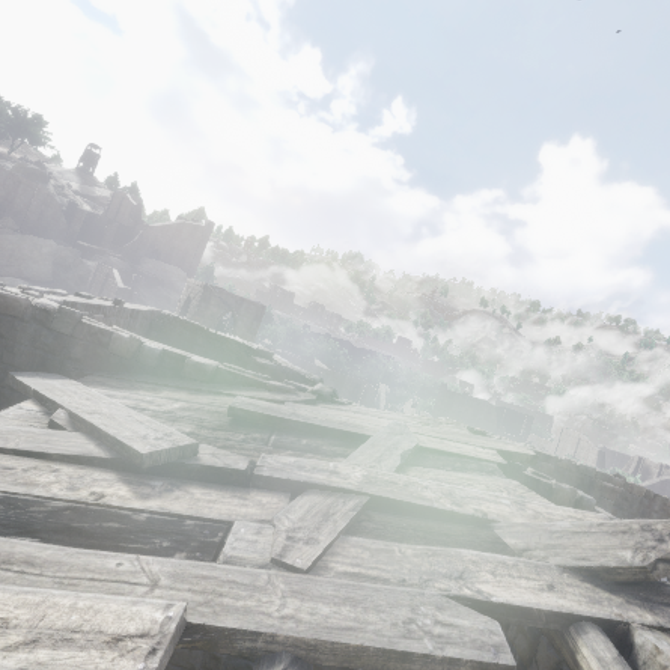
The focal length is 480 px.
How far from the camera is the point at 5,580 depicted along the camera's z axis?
3.56m

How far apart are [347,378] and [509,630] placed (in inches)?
2074

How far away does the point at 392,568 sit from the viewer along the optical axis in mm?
4324

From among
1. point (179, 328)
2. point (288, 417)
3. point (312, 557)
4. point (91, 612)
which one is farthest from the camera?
point (179, 328)

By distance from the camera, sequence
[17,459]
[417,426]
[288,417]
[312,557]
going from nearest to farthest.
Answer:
[312,557]
[17,459]
[288,417]
[417,426]

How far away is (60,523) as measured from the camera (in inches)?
172

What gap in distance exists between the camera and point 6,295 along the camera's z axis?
8.98 m

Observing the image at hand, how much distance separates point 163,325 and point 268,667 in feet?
54.6

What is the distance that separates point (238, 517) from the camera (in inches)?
190

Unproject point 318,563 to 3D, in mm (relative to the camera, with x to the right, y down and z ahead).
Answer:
(-129, 1966, 4243)

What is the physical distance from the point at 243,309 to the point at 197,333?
25.0 m

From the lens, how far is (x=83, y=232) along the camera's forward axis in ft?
252

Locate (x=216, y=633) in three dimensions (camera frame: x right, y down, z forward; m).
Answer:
(-0.79, 2.00, 3.37)

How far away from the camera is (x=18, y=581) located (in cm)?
357

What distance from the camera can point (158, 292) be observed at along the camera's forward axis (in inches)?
2898

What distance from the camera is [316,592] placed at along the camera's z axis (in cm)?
383

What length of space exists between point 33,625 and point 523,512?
492cm

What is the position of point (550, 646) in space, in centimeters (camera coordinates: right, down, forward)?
(219, 315, 490)

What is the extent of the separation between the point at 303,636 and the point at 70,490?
284 centimetres

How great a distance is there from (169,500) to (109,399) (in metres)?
2.77

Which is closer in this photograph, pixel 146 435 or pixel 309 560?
pixel 309 560

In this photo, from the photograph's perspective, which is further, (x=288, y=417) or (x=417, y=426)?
(x=417, y=426)

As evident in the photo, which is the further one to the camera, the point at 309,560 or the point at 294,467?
the point at 294,467
